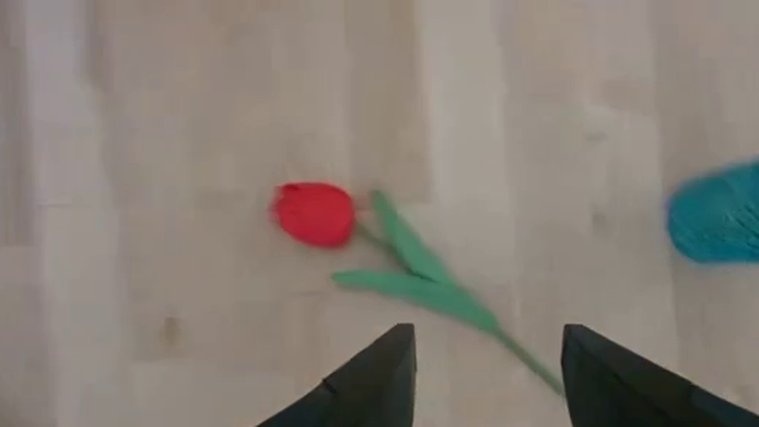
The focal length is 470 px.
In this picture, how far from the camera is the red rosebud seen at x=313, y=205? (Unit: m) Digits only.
0.253
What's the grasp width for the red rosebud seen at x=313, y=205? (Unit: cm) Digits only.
4.3
